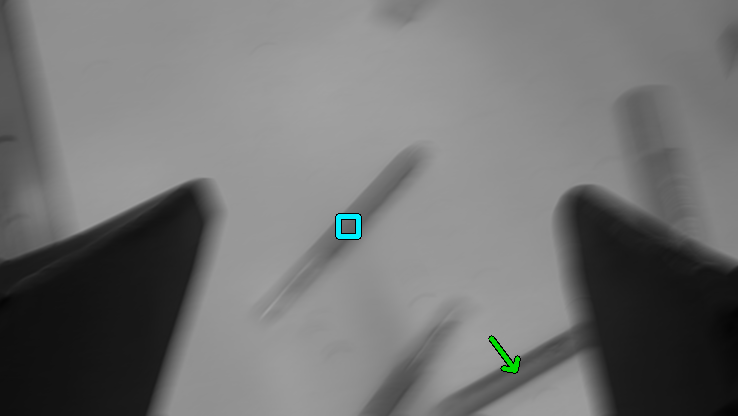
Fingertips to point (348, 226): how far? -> 179 mm
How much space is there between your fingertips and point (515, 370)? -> 178 mm
